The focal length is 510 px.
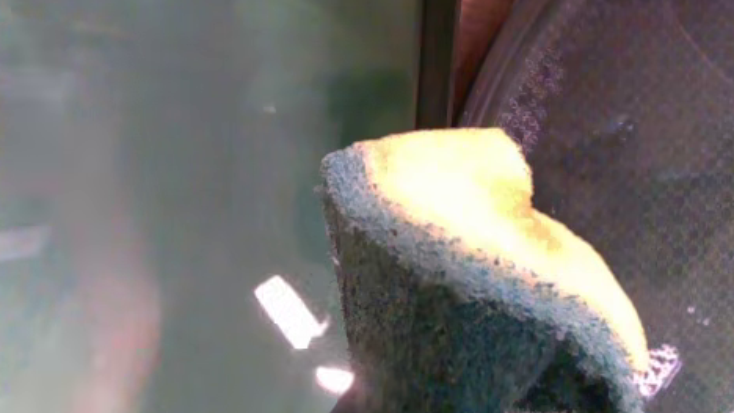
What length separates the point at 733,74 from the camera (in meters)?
0.166

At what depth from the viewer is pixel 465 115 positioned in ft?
0.549

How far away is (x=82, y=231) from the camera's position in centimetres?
18.3

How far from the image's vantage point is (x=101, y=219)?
182mm

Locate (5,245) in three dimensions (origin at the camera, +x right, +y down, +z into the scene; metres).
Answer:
(-0.122, 0.013, 0.183)

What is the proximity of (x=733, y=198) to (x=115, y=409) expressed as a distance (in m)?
0.244

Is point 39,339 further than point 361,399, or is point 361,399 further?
point 39,339

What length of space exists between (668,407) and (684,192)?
0.090 m

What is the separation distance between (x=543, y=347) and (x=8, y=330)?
0.199 metres

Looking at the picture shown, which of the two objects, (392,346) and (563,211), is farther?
(563,211)

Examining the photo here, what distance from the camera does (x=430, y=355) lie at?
2.38 inches

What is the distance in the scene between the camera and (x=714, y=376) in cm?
19.5

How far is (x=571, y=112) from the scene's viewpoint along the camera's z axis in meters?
0.170

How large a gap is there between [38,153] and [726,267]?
0.823ft

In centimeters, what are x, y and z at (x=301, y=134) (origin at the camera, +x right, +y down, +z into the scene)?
(-2.2, -2.5, 17.7)

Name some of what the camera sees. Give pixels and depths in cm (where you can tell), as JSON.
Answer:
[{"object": "green tray", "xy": [146, 236]}, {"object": "sponge", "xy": [458, 283], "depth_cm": 5.8}]

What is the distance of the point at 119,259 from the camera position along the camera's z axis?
0.185 metres
